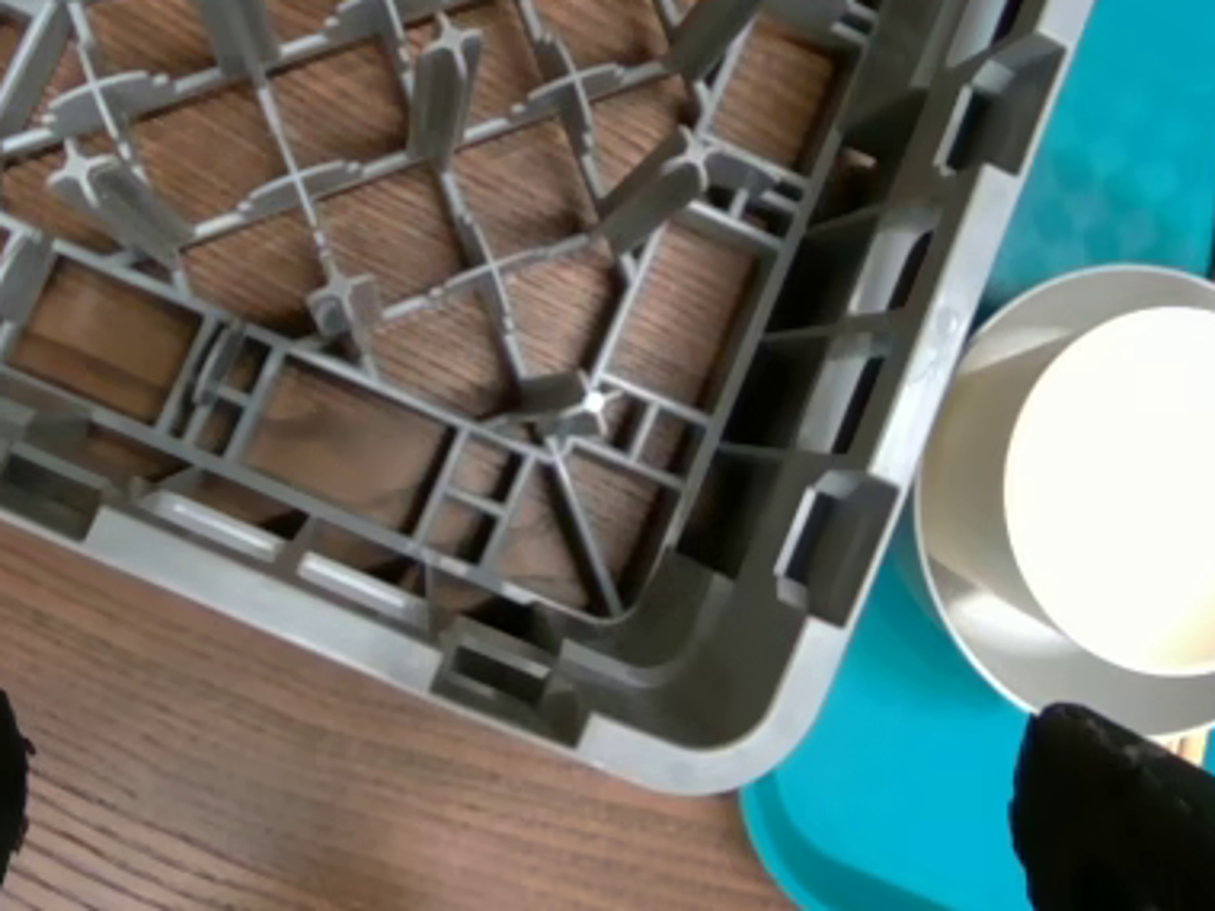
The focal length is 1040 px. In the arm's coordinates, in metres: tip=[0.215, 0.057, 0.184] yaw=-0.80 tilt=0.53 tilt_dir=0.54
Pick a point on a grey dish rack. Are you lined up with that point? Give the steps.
Grey dish rack: at (781, 596)
Where the gripper would land: (428, 544)
Offset right in the image ≈ 0.069 m
Offset up in the image ≈ -0.004 m
Image right, in the arm's axes = (cos(yaw), sin(yaw)) = (cos(-0.80), sin(-0.80)) = (0.697, -0.717)
Image up, in the arm's axes = (-sin(yaw), cos(yaw)) = (0.717, 0.697)
Move = offset right · image right + offset up · image up = 0.069 · (0.697, -0.717) + (-0.004) · (0.717, 0.697) = (0.045, -0.052) m
Target = tip + move = (0.215, 0.057) + (0.045, -0.052) = (0.260, 0.005) m
Length of the move = √(0.045² + (-0.052)²) = 0.069 m
Lined up (within 0.02 m)? 0.069 ≥ 0.02, so no
